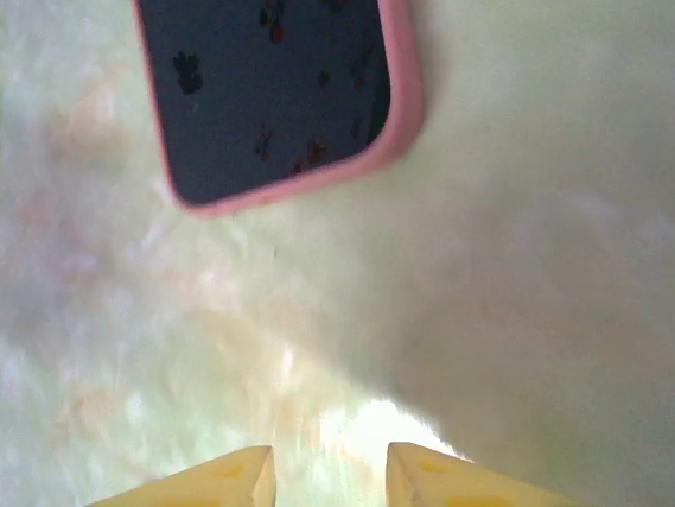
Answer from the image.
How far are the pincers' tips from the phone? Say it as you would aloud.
eight centimetres

